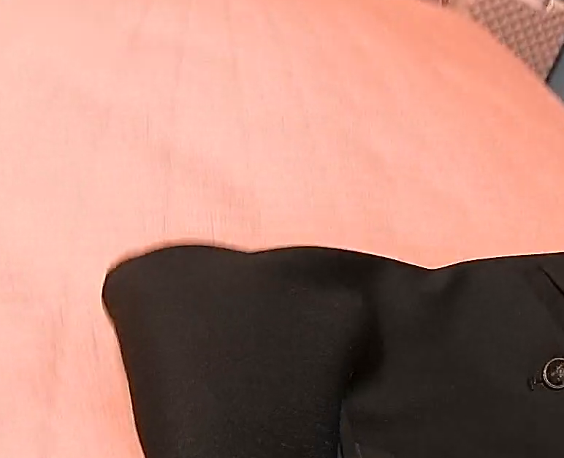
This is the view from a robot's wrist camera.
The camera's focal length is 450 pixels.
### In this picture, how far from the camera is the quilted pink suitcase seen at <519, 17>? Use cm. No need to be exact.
132 cm.

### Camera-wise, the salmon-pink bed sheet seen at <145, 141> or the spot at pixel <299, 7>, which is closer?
The salmon-pink bed sheet seen at <145, 141>.

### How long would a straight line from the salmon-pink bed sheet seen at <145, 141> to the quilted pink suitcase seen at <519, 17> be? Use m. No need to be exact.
1.50 m.

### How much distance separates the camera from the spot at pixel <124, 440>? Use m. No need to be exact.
0.20 m.

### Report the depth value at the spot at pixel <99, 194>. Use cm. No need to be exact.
32 cm.

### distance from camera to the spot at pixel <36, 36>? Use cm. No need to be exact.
52 cm.

